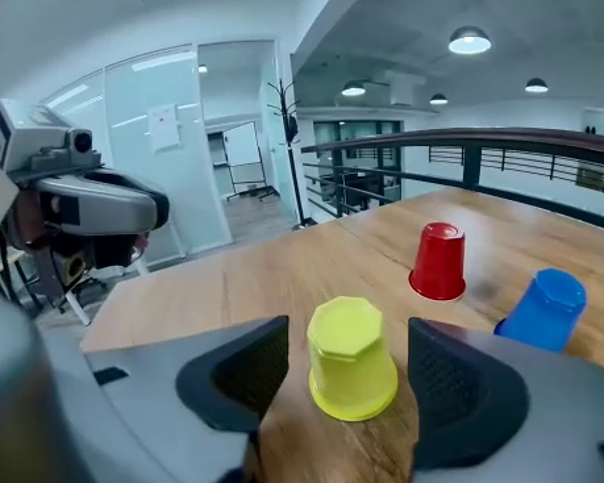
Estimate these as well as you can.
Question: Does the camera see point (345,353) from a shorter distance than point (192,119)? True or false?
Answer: true

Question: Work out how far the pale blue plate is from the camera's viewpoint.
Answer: pale blue plate not visible

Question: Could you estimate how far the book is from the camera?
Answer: no book visible

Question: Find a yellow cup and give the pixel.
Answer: (350,359)

